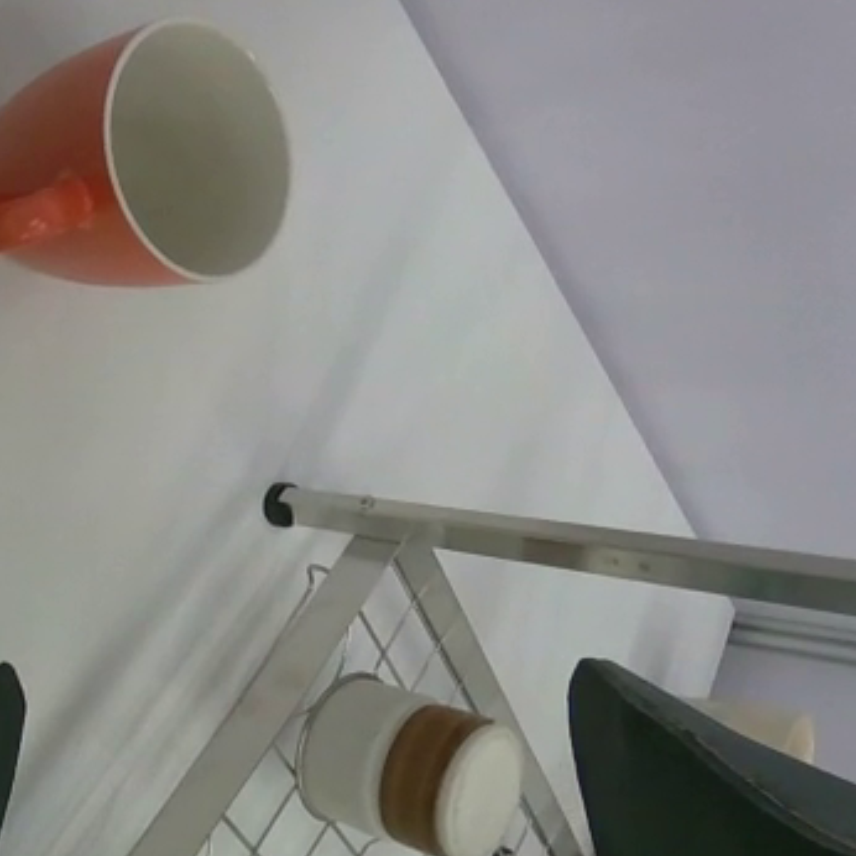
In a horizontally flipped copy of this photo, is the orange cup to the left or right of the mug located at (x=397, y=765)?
right
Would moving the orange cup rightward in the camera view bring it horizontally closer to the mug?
yes
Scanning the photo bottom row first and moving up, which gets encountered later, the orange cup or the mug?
the orange cup
